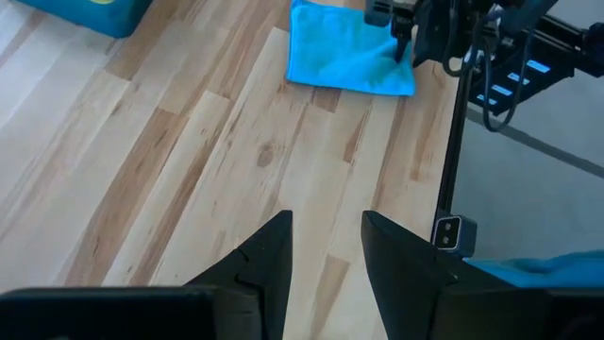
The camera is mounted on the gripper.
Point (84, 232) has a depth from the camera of 332mm.
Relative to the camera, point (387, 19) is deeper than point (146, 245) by 77mm.
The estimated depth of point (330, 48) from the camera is 461mm.
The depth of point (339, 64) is 454mm.
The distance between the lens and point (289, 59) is 444mm.
